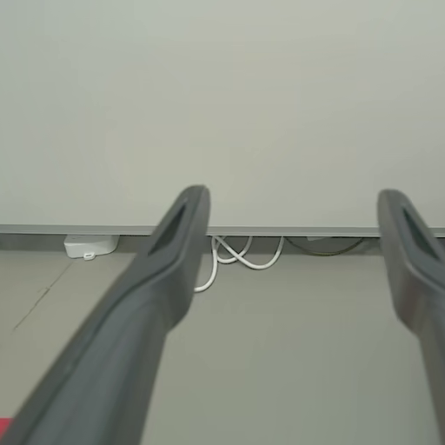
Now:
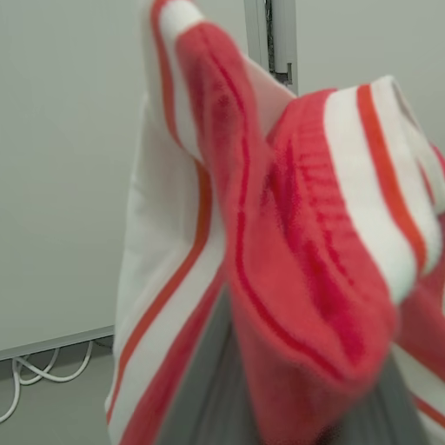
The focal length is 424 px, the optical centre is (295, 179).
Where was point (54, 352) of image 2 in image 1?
[248, 239]
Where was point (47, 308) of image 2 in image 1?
[252, 196]
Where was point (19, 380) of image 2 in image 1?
[217, 257]
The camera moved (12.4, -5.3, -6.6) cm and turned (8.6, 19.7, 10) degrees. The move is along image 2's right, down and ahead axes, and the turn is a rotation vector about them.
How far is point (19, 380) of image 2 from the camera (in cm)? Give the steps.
Match in image 1: (217, 257)
Lens distortion: too large to triangulate
Depth by eye: about 74.1 cm
